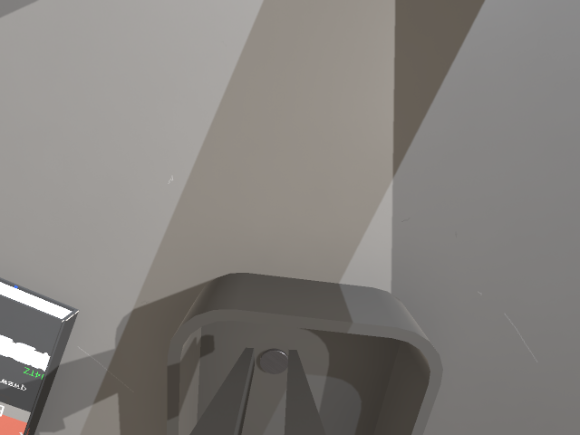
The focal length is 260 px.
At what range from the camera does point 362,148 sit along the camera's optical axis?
133mm

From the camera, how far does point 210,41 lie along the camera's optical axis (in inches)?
4.75

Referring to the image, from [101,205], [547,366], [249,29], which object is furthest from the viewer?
[547,366]

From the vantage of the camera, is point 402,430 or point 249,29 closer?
point 249,29

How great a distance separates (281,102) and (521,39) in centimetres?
11.5

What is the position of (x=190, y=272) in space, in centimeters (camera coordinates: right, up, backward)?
(-5.8, -3.2, -15.2)

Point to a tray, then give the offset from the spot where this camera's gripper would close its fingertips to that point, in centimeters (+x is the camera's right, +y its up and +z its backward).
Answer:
[333,362], offset (3.6, -2.6, -4.3)

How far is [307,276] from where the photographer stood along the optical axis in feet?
0.50

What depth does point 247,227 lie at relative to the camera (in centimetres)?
14.5

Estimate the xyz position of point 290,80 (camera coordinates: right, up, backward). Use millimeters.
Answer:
(0, 66, -125)

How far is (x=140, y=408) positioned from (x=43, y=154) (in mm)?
171

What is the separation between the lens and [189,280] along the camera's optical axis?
0.15m

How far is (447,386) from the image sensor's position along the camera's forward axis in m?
0.17

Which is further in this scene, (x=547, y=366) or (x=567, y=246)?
(x=547, y=366)

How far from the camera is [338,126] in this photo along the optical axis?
0.13 meters

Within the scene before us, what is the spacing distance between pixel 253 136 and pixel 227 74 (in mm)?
30

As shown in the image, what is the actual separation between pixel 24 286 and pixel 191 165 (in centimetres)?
12.7

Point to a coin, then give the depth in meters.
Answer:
[274,361], 0.162 meters

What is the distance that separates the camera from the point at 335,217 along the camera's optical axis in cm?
14.3
